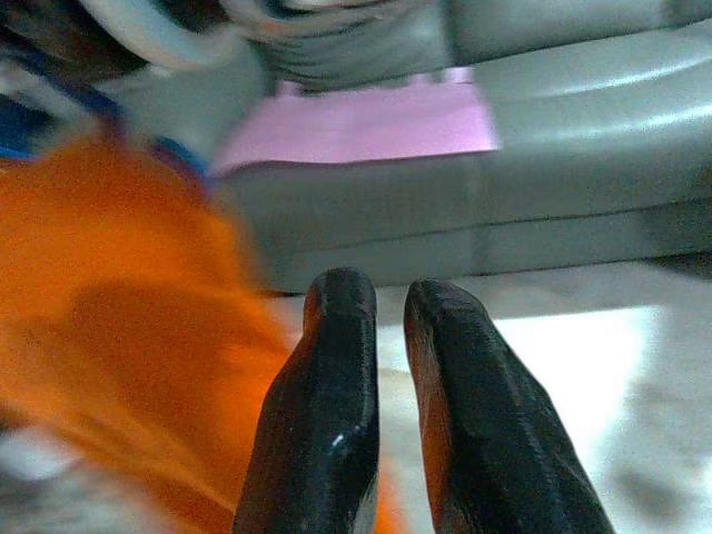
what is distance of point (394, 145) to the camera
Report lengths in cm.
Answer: about 88.0cm
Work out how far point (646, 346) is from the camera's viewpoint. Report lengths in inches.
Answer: about 36.0in
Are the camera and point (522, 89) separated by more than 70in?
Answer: no
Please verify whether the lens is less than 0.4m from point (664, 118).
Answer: no
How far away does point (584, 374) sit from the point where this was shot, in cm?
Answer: about 90.2cm
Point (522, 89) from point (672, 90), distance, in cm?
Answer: about 27.7cm
